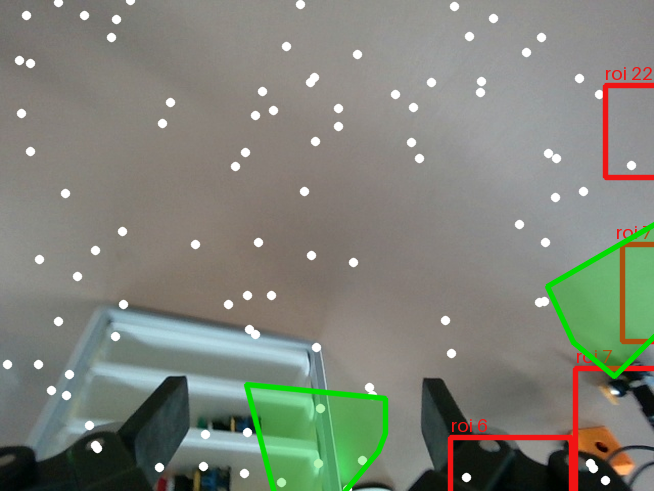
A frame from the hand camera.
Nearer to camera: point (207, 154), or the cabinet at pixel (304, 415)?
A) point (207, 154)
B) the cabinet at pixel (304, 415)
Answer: A
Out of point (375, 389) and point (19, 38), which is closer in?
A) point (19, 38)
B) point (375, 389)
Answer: A
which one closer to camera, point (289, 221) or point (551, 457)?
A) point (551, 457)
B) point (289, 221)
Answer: A
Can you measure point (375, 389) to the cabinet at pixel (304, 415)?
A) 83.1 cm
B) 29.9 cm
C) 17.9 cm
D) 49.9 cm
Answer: C
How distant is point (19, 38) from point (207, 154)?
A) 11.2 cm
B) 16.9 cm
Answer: B
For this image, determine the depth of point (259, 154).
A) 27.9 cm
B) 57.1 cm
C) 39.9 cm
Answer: C
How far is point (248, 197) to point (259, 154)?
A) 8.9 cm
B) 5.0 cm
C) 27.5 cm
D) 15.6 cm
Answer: B
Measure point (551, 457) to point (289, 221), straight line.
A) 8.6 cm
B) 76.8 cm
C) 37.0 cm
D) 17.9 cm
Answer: C
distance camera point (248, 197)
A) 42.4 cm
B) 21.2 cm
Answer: A
